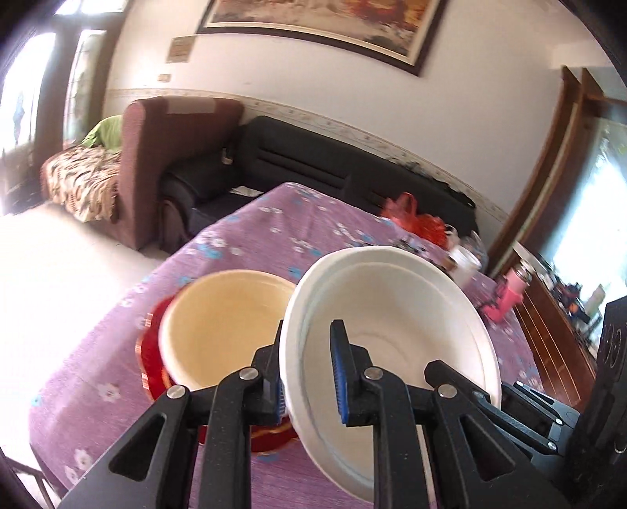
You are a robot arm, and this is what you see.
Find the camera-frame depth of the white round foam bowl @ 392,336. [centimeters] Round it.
About 16 cm.
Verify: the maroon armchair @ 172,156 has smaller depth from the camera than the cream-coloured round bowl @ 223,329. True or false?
False.
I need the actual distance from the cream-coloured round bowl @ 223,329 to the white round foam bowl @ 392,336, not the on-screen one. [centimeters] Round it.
About 15 cm.
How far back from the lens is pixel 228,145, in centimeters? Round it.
About 148 cm.
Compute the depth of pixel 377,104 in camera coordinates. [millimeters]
About 1388 mm.
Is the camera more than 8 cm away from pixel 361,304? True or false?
True.
